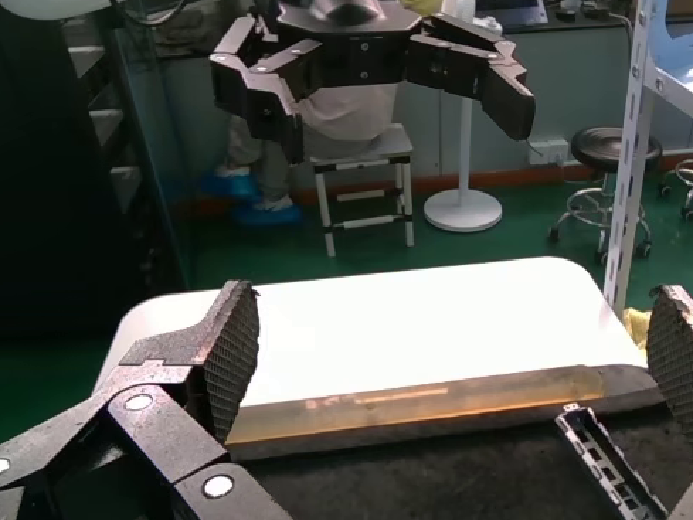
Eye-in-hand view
distance from camera to pixel (403, 67): 0.33 m
pixel (146, 398) camera depth: 0.11 m
farther from camera (pixel (104, 72) vs pixel (255, 143)): pixel (255, 143)
farther target (pixel (421, 109), pixel (156, 105)): pixel (421, 109)
pixel (553, 269) depth from viewpoint: 0.79 m
Euclidean pixel (255, 143)–pixel (104, 72): 0.61 m
d(pixel (156, 105), pixel (403, 67)): 1.95 m
